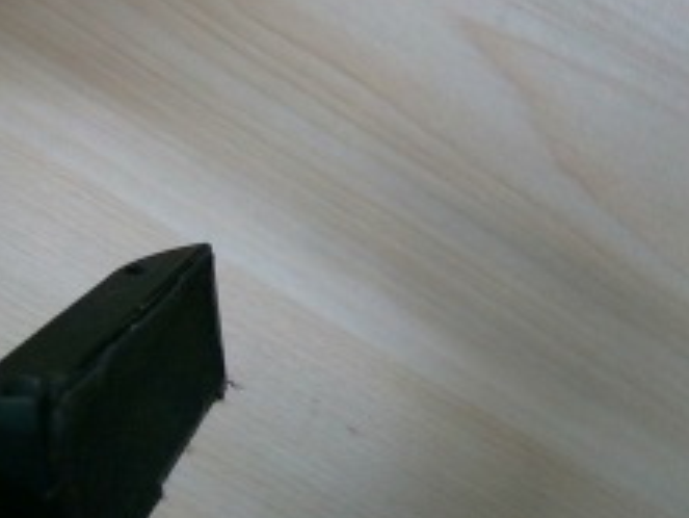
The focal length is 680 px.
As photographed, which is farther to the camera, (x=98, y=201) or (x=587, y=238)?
(x=98, y=201)

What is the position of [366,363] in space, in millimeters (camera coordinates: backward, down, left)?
(-149, 23, -5)

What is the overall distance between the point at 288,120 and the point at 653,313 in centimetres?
8.8

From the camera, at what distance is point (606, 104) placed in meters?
0.134

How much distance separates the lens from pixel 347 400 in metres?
0.151

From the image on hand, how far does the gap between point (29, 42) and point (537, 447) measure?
14.2cm

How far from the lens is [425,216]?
14.4 cm

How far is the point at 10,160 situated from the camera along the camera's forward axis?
16.3 centimetres

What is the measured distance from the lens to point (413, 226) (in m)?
0.145

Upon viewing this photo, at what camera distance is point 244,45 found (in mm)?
150

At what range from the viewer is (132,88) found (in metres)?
0.156

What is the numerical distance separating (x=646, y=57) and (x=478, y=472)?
0.095 meters

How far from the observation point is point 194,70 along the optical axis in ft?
0.500

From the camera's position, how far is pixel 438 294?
0.475 ft

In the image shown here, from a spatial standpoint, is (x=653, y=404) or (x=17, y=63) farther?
(x=17, y=63)

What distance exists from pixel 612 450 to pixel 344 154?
8.6 cm

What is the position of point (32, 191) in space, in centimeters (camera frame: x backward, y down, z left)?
(-16.2, -1.5, 6.8)

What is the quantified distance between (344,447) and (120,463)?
0.083 meters

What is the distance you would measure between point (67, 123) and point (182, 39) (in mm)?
32

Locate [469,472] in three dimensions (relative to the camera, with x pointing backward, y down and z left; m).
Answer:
(-0.146, 0.046, -0.027)
